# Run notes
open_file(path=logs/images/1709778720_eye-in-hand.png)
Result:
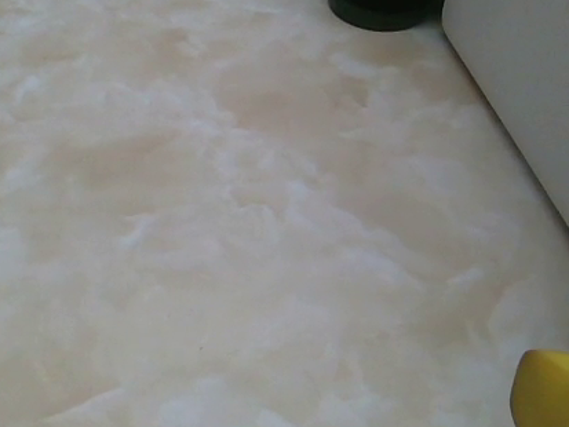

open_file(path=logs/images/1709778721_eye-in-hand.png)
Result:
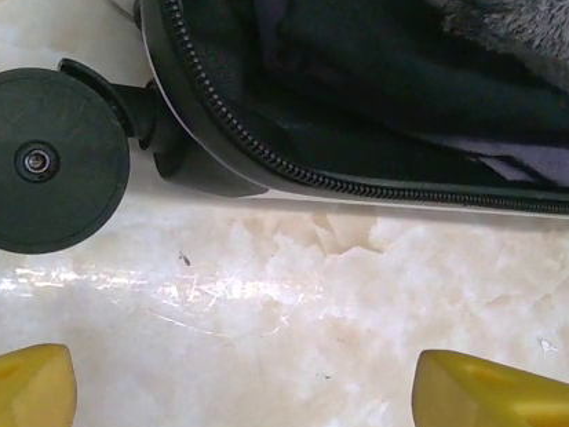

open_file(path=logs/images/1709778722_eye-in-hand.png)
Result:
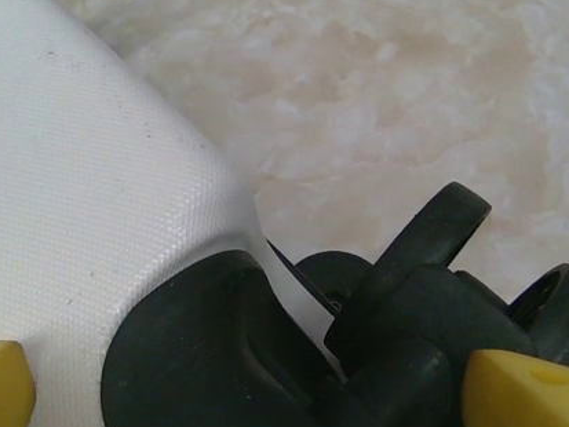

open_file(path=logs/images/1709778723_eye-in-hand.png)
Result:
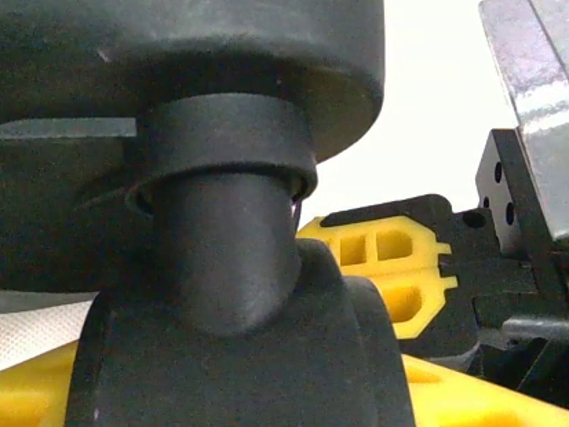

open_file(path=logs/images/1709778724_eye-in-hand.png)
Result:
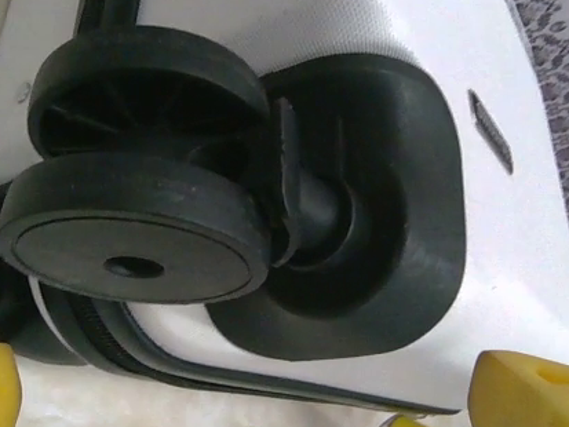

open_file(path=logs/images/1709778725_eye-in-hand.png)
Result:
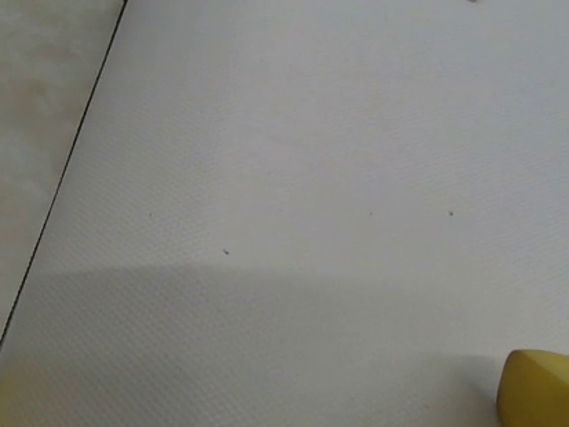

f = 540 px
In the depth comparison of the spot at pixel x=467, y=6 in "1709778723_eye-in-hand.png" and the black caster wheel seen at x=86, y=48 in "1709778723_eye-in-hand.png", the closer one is the black caster wheel seen at x=86, y=48 in "1709778723_eye-in-hand.png".
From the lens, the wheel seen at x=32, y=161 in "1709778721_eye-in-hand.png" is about 0.158 metres away.
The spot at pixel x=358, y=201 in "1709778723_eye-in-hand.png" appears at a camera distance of 0.306 metres.
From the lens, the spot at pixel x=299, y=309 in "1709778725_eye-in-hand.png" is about 0.094 metres away.
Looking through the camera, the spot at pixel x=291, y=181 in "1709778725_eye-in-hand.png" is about 0.103 metres away.
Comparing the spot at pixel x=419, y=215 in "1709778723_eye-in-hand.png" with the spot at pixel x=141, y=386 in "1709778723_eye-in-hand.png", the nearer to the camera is the spot at pixel x=141, y=386 in "1709778723_eye-in-hand.png".
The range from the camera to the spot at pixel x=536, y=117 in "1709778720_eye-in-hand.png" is 0.209 metres.
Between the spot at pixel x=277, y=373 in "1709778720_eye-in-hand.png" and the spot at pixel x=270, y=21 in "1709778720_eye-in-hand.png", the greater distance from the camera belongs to the spot at pixel x=270, y=21 in "1709778720_eye-in-hand.png".
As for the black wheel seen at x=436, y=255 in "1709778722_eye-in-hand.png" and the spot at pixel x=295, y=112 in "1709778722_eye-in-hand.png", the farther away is the spot at pixel x=295, y=112 in "1709778722_eye-in-hand.png".
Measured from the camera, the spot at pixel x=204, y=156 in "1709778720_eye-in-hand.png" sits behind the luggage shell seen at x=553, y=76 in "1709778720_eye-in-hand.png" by 0.029 metres.
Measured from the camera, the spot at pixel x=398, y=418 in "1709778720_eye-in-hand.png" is 0.163 metres away.
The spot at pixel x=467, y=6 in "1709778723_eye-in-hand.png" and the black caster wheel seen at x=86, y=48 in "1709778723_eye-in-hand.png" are 0.372 metres apart.
